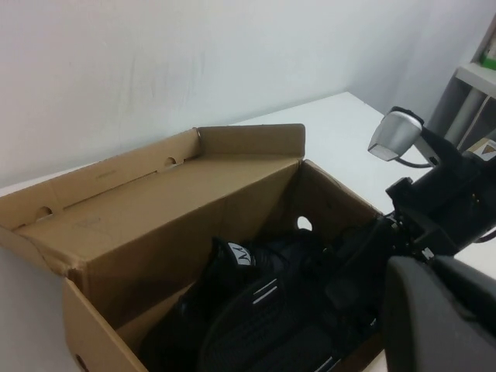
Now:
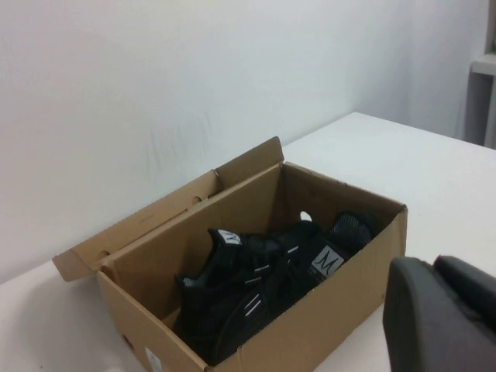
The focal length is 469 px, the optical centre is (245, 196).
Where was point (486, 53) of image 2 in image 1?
[472, 61]
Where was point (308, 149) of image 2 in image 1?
hidden
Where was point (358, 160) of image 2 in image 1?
[351, 156]
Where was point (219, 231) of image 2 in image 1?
[230, 245]
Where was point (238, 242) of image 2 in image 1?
[248, 262]
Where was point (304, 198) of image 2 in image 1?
[313, 205]
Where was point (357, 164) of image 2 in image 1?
[350, 161]
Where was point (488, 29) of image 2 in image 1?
[484, 39]
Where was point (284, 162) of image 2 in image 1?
[303, 159]
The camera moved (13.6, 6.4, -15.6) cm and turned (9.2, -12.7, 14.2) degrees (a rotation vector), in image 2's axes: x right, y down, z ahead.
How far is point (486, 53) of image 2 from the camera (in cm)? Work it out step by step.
In image 1: (472, 61)
Lens distortion: small
With the camera's turn undone = (472, 61) rotated by (-9.2, 12.7, -14.2) degrees = (566, 58)
Shift in x = 566 − 486 = 80 px
Pixels from centre = 566 − 245 = 321 px
Depth = (focal length × move right − pixels from centre × move ahead) ÷ shift = (469 × 13.6 − 321 × (-15.6)) ÷ 80 = (6378.4 − (-5007.6)) ÷ 80 = 11386 ÷ 80 = 142.3 cm
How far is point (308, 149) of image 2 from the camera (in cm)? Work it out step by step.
In image 1: hidden, so can't triangulate
Depth ≈ 102.3 cm
